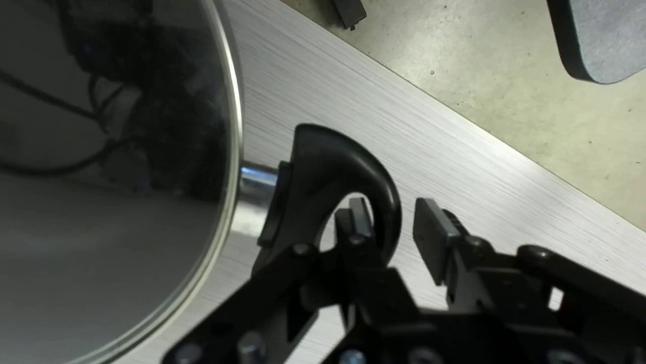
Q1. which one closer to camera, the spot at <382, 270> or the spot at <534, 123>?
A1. spot at <382, 270>

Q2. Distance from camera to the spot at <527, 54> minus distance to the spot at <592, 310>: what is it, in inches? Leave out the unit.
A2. 46.4

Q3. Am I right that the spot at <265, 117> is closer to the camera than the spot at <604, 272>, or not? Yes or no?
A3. Yes

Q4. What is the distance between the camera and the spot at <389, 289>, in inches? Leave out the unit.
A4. 3.8

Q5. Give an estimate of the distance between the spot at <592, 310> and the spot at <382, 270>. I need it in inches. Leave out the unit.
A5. 2.3

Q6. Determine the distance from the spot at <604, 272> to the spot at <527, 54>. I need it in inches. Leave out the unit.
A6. 45.3

